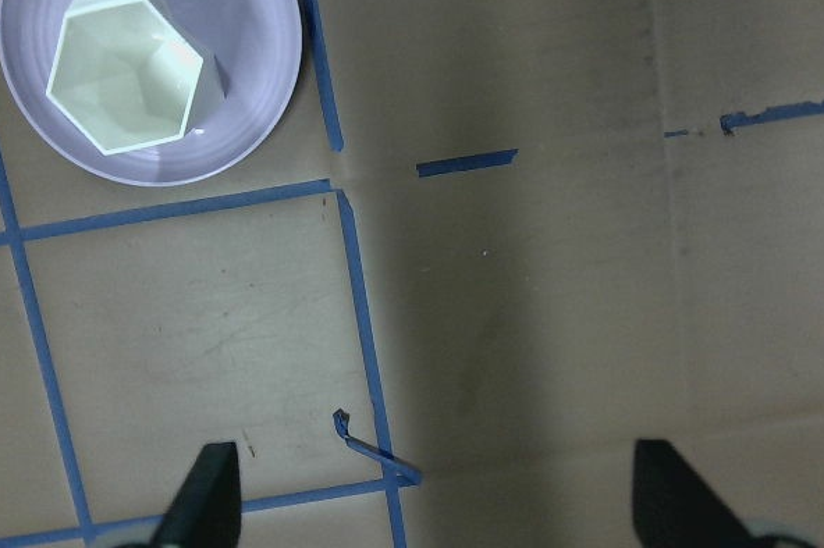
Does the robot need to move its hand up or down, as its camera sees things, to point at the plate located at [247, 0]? Pointing the TCP at the plate located at [247, 0] means moving it in the image up.
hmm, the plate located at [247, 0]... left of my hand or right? To line up with the plate located at [247, 0], the gripper must shift left.
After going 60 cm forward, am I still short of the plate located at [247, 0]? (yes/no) No.
